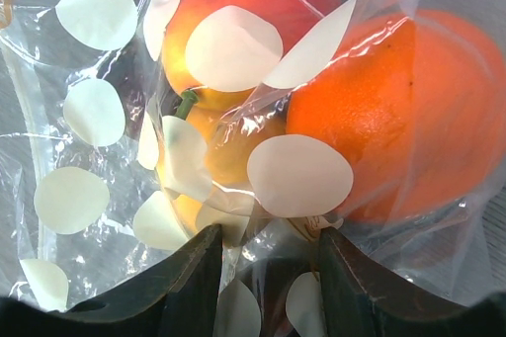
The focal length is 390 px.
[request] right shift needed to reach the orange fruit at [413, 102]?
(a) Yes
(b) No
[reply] a
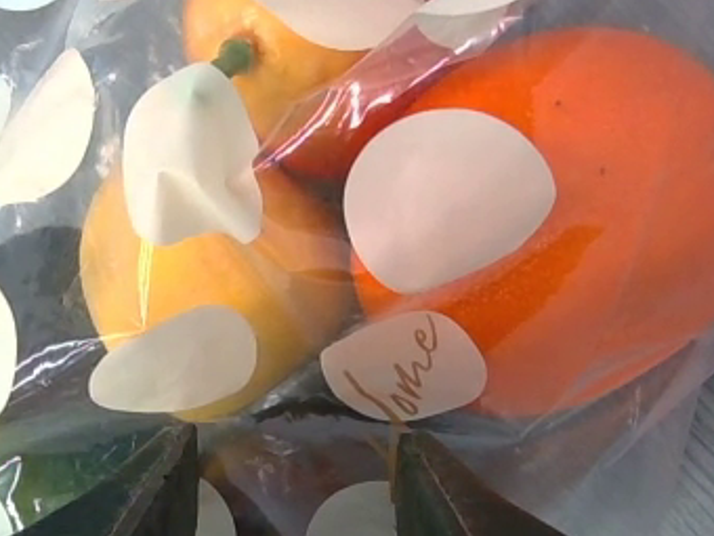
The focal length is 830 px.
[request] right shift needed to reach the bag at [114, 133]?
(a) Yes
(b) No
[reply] b
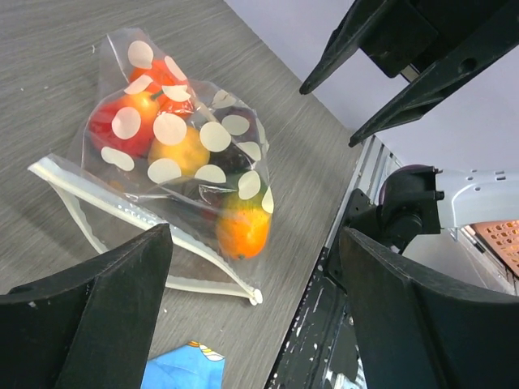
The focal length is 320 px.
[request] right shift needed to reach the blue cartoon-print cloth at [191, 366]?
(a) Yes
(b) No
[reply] b
